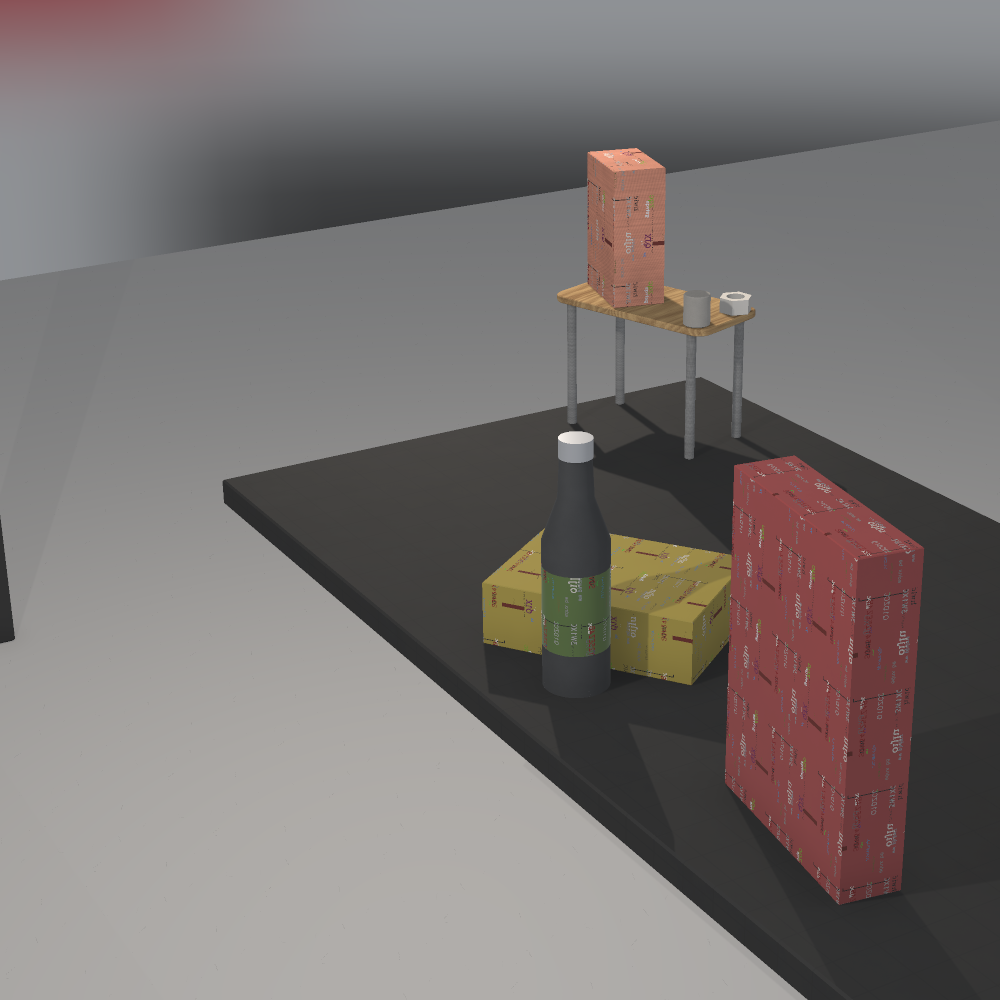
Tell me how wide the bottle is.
0.06m
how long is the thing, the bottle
0.24m
